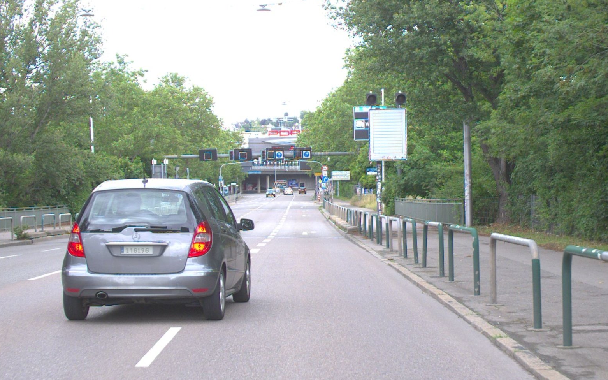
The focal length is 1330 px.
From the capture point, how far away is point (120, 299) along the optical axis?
13534 millimetres

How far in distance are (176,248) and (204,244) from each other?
0.34 meters

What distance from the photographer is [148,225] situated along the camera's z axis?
13.7 metres

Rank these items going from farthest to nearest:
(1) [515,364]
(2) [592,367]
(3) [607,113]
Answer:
(3) [607,113] → (1) [515,364] → (2) [592,367]

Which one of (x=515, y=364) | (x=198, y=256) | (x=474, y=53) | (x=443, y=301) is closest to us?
(x=515, y=364)

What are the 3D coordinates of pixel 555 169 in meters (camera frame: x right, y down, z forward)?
(7.63, -0.63, 40.45)

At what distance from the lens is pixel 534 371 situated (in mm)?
10753

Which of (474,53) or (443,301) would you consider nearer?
(443,301)

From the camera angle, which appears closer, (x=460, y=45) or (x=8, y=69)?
(x=460, y=45)

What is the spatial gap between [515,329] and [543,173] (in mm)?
30965

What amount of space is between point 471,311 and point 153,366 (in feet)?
18.1

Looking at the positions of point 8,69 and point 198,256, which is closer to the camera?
point 198,256

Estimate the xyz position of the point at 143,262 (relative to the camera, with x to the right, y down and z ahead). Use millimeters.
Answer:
(-1636, 732, 13558)

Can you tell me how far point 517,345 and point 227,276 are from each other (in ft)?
11.5

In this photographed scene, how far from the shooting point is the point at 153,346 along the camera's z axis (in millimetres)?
12389

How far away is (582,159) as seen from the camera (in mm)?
34964

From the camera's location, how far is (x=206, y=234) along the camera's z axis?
1371 centimetres

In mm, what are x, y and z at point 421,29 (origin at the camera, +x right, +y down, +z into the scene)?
(4504, -6077, 50973)

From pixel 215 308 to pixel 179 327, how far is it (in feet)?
1.96

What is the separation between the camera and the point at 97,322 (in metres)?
14.7

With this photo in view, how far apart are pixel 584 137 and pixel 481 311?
18.2 m

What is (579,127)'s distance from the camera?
1217 inches

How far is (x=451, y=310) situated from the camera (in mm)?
16176
